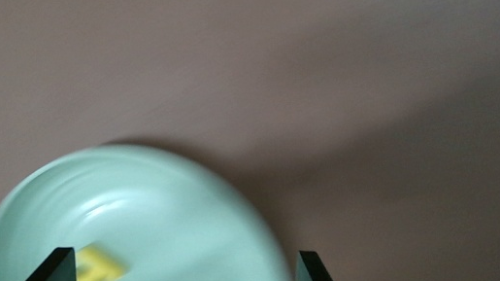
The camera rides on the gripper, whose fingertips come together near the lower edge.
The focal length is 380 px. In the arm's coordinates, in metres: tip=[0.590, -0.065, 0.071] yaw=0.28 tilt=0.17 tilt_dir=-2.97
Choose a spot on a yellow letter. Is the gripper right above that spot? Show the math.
Yellow letter: pixel (100, 271)
Where the gripper would land: (212, 220)
Error right in the picture ≈ -0.078 m
Error up in the picture ≈ -0.039 m
Picture right, in the arm's axes = (cos(yaw), sin(yaw)) = (cos(0.28), sin(0.28)) = (0.961, 0.276)
Picture up, in the arm's axes = (-sin(yaw), cos(yaw)) = (-0.276, 0.961)
Move = error right × picture right + error up × picture up = -0.078 × (0.961, 0.276) + (-0.039) × (-0.276, 0.961) = (-0.064, -0.059) m
Goal = tip + move = (0.590, -0.065) + (-0.064, -0.059) = (0.526, -0.124) m
Length of the move = √((-0.064)² + (-0.059)²) = 0.087 m
Lined up (within 0.02 m)? 0.087 ≥ 0.02, so no
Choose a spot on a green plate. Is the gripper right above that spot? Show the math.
Green plate: pixel (188, 278)
Where the gripper would land: (212, 220)
Error right in the picture ≈ -0.018 m
Error up in the picture ≈ -0.040 m
Picture right, in the arm's axes = (cos(yaw), sin(yaw)) = (cos(0.28), sin(0.28)) = (0.961, 0.276)
Picture up, in the arm's axes = (-sin(yaw), cos(yaw)) = (-0.276, 0.961)
Move = error right × picture right + error up × picture up = -0.018 × (0.961, 0.276) + (-0.040) × (-0.276, 0.961) = (-0.006, -0.043) m
Goal = tip + move = (0.590, -0.065) + (-0.006, -0.043) = (0.584, -0.108) m
Length of the move = √((-0.006)² + (-0.043)²) = 0.043 m
Lined up (within 0.02 m)? 0.043 ≥ 0.02, so no
